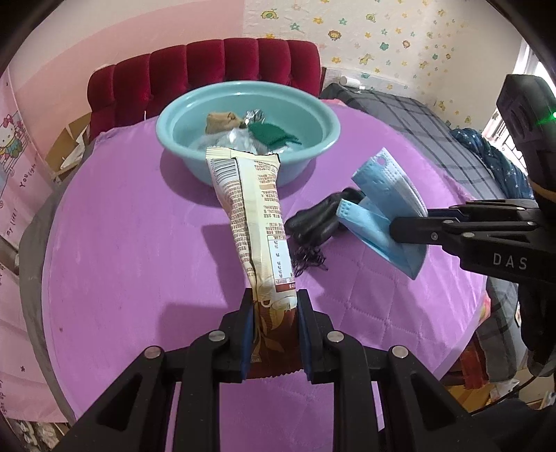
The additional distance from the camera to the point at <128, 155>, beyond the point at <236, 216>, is 20.4 centimetres.
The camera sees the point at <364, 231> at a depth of 15.0 centimetres.
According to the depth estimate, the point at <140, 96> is 67.7 centimetres from the camera.
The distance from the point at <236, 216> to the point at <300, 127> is 31.0 centimetres.
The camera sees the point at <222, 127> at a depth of 27.7 centimetres.
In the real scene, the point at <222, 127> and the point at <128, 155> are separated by 21.1 centimetres, point to point.
